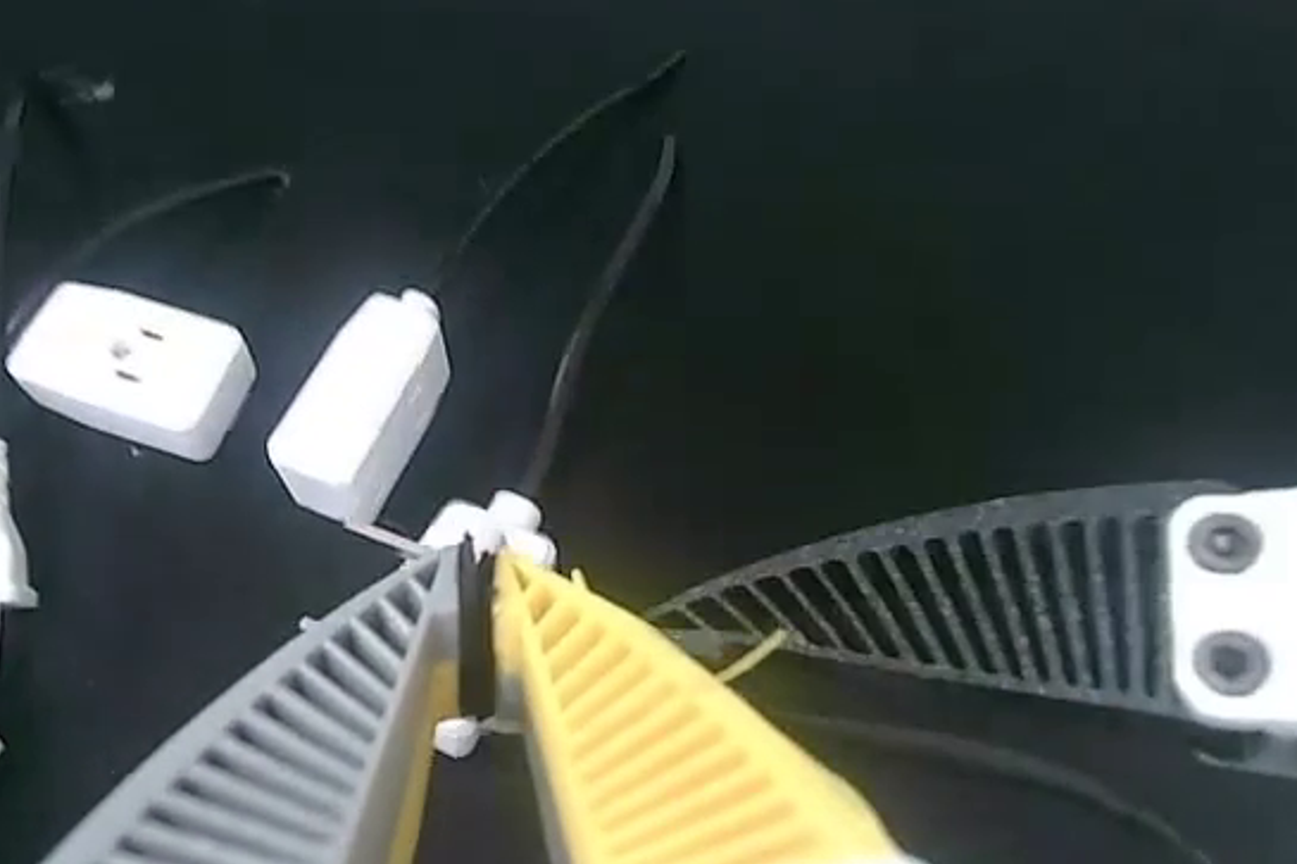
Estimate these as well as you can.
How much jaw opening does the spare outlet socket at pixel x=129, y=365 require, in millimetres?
33 mm
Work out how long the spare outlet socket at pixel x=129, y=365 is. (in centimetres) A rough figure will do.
5 cm
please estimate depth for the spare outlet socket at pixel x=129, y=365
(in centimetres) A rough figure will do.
25 cm
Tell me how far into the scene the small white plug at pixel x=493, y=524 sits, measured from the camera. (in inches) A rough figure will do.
9 in
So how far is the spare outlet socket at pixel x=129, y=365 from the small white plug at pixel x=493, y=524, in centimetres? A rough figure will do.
9 cm
